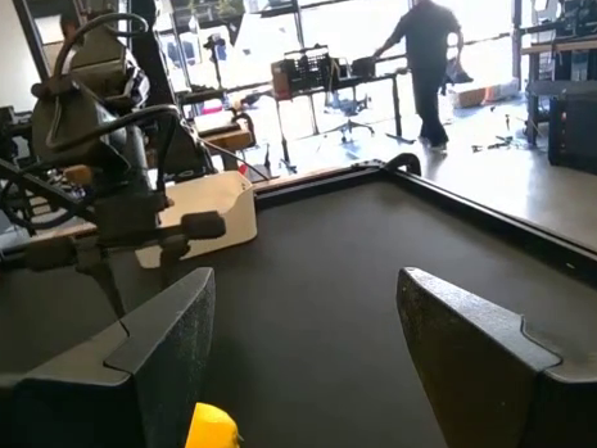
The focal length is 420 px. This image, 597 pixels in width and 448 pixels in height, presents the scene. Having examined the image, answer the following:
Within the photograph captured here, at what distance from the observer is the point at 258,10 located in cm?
346.7

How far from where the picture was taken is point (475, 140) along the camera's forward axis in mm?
4029

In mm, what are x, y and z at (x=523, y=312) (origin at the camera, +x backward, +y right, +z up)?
(-389, 204, -81)

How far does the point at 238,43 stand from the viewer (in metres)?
3.461

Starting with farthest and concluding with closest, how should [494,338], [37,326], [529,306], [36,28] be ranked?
1. [36,28]
2. [37,326]
3. [529,306]
4. [494,338]

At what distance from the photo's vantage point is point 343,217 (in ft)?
2.239

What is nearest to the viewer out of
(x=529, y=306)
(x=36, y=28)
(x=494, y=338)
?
(x=494, y=338)

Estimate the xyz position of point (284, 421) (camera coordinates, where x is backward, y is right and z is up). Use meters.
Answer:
(-0.315, -0.011, -0.150)

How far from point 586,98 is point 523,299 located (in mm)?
3417

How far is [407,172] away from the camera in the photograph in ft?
2.644

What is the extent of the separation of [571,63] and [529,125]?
0.551m

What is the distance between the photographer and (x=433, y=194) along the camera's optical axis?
26.82 inches

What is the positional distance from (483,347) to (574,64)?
4274 mm

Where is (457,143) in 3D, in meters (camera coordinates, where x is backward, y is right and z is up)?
(-4.125, 1.537, 0.785)

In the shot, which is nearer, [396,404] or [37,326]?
[396,404]

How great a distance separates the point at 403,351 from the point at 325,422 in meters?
0.099

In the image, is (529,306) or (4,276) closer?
(529,306)

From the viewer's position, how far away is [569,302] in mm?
392

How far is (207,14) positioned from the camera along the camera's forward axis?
3475 millimetres

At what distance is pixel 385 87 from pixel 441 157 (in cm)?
83.7

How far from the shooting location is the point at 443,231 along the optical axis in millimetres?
572

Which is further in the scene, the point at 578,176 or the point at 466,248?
the point at 578,176

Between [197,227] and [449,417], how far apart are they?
36.2 cm
